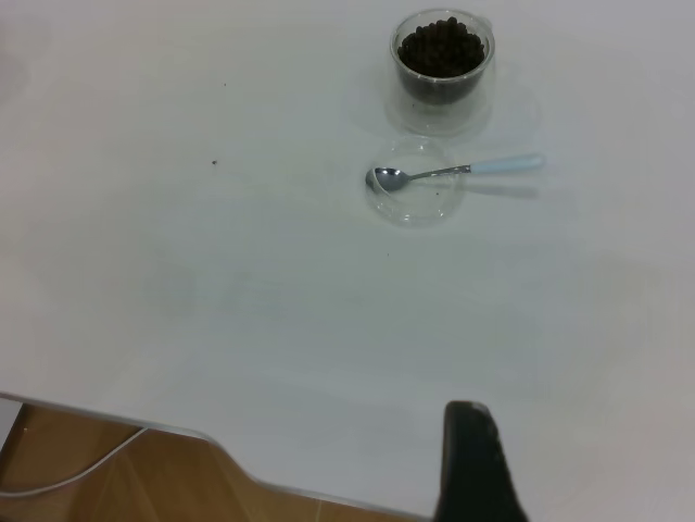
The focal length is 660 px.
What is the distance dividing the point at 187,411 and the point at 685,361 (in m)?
0.370

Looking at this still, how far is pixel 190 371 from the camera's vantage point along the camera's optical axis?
50.8cm

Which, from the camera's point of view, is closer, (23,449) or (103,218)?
(103,218)

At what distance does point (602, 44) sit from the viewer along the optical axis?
0.656 metres

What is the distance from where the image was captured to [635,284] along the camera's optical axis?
1.724 feet

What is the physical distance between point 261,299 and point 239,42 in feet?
0.980

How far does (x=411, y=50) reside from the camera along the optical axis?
57.0 cm

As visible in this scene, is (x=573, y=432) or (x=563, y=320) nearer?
(x=573, y=432)

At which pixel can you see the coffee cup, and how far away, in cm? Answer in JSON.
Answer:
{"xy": [442, 65], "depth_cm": 56.4}

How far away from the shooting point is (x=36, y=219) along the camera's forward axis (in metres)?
0.586

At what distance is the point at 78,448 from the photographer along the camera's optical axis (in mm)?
1254

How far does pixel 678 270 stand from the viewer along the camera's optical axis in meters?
0.530

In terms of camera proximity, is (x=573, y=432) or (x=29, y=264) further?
(x=29, y=264)

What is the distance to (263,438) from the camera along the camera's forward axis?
479 mm

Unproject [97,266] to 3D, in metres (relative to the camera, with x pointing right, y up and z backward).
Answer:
(-0.206, 0.000, -0.558)

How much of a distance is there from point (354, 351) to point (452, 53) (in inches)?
10.52

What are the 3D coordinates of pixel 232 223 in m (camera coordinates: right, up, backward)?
(-0.095, 0.038, -0.574)

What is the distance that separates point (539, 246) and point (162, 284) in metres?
0.312
